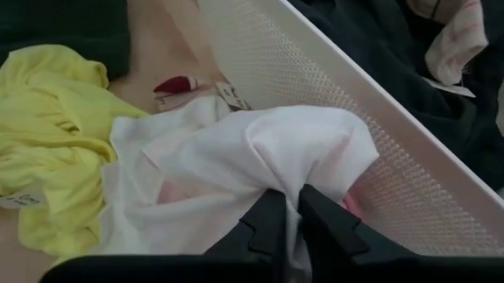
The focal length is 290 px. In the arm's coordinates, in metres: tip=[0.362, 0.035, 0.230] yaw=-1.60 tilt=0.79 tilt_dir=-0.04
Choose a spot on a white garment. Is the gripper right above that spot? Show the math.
White garment: at (309, 166)
Spot straight below the gripper: (290, 195)
Gap right in the picture ≈ 0.006 m
Gap up in the picture ≈ 0.008 m
Picture right, in the arm's axes = (cos(yaw), sin(yaw)) = (cos(-1.60), sin(-1.60)) = (-0.029, -1.000)
Picture up, in the arm's axes = (-sin(yaw), cos(yaw)) = (1.000, -0.029)
Move = gap right × picture right + gap up × picture up = 0.006 × (-0.029, -1.000) + 0.008 × (1.000, -0.029) = (0.008, -0.006) m
Goal = tip + move = (0.362, 0.035) + (0.008, -0.006) = (0.370, 0.029) m
Length of the move = √(0.008² + (-0.006)²) = 0.010 m
Lined up (within 0.02 m)? 0.010 < 0.02, so yes
